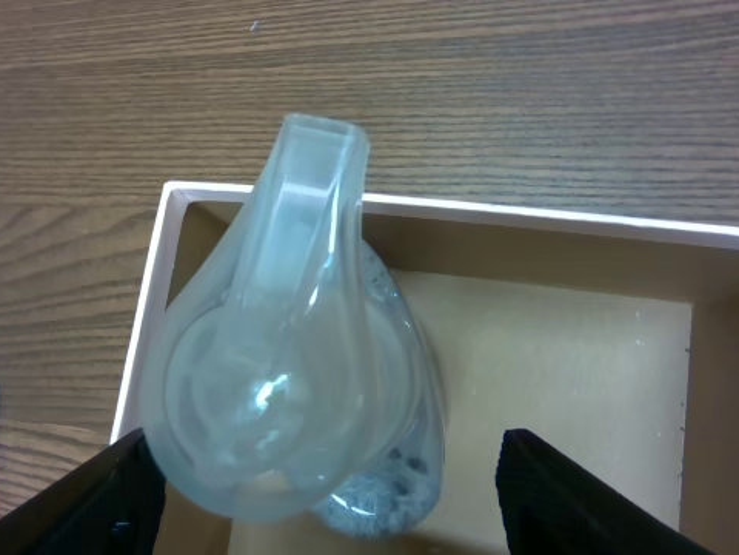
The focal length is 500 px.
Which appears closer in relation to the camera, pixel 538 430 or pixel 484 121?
pixel 538 430

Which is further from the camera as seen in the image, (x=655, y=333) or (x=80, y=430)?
(x=80, y=430)

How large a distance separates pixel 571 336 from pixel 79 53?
0.317m

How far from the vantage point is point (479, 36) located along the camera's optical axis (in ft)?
0.824

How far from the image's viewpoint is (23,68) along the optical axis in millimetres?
293

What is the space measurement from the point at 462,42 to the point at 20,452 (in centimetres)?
31.3

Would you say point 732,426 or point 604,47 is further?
point 604,47

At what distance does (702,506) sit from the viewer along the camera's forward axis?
0.625ft

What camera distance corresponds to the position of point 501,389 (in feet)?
0.727

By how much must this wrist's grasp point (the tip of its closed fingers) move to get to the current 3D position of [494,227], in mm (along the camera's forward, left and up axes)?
(53, -45, 49)

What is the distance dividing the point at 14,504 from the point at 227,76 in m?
0.256

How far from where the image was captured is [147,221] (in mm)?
262

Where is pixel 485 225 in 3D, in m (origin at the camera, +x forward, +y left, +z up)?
(0.147, -0.033, 0.015)

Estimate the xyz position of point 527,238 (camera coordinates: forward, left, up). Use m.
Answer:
(0.154, -0.047, 0.012)

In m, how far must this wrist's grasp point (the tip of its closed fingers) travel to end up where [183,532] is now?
0.121

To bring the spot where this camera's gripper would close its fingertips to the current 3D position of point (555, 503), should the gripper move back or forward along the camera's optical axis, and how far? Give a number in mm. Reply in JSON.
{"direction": "back", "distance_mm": 20}

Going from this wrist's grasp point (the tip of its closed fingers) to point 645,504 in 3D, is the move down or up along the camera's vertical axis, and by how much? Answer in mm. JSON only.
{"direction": "down", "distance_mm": 55}

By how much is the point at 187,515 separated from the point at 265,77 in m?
0.215

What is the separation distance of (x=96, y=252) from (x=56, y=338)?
5.2cm

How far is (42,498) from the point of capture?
62mm

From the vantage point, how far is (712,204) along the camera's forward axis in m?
0.223

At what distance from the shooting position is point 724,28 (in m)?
0.235

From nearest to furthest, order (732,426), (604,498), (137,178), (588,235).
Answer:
(604,498) → (588,235) → (732,426) → (137,178)

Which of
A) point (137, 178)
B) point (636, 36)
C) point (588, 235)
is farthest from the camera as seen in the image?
point (137, 178)

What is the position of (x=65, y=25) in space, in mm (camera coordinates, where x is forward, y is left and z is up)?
(293, 190, 158)

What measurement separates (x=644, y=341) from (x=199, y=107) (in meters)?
0.246

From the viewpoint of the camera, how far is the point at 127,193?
0.266m
